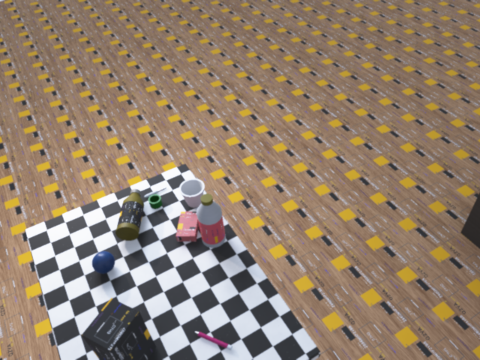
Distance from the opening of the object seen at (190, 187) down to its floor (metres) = 0.056
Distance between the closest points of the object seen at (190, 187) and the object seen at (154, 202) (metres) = 0.068
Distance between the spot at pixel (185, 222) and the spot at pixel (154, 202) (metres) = 0.127
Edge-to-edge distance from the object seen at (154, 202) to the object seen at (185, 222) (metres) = 0.080
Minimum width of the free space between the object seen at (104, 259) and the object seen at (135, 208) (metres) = 0.060
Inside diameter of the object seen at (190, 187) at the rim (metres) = 0.064
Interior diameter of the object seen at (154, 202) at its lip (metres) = 0.030
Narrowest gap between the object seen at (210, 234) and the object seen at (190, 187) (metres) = 0.083
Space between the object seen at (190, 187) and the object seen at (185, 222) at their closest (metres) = 0.029
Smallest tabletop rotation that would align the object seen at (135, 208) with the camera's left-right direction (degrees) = 89
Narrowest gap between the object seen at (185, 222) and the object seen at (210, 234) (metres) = 0.015
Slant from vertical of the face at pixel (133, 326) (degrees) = 1
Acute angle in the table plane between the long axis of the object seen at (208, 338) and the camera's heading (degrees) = 60
